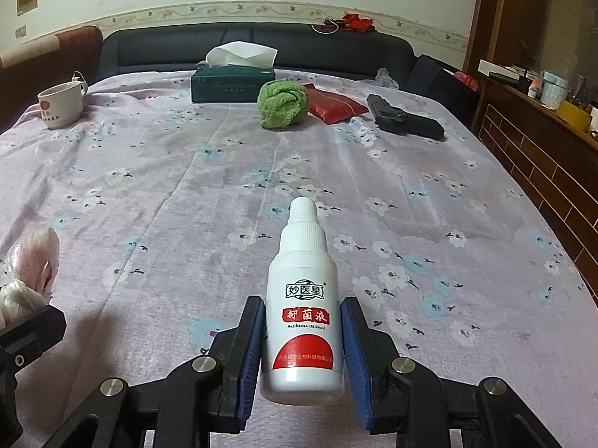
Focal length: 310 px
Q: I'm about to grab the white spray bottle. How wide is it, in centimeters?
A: 2.7 cm
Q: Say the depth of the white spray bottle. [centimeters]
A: 10.6 cm
